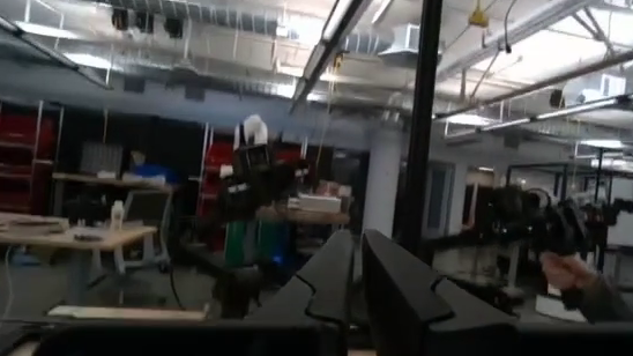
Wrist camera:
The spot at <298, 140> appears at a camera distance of 192.4 inches.
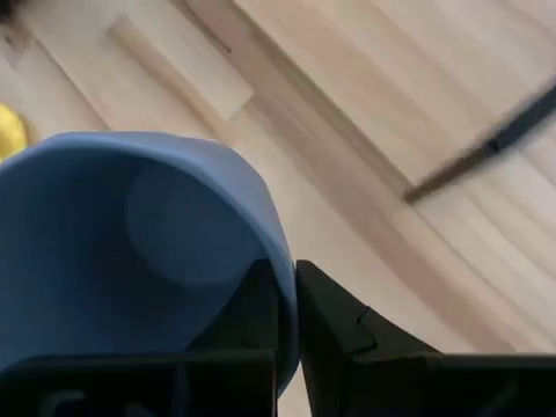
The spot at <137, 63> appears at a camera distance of 15.5 inches.
